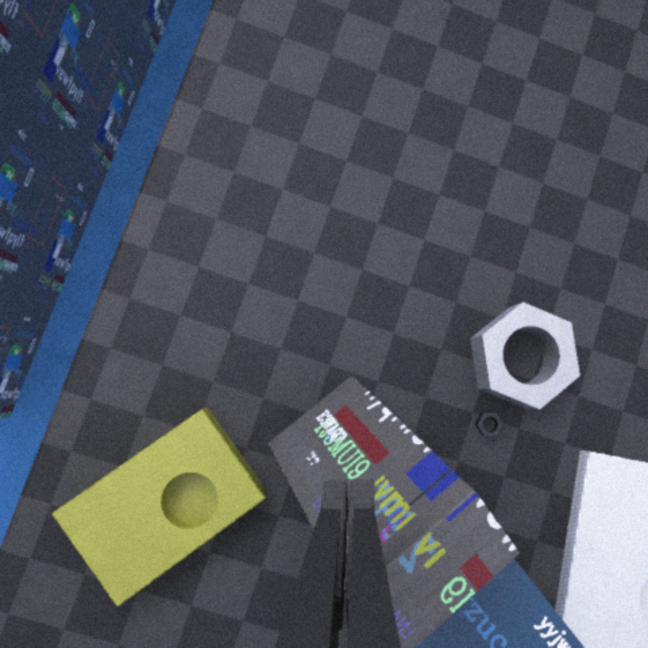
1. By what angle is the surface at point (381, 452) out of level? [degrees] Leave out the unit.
67
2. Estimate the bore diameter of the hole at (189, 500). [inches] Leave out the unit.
0.8
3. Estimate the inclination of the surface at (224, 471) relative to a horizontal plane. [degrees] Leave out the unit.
0
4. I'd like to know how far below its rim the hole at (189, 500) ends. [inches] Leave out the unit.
0.4
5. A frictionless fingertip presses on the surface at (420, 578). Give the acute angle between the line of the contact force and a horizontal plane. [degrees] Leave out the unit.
67
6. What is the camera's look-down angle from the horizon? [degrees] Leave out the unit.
84
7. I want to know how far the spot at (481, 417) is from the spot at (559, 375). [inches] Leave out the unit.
1.5
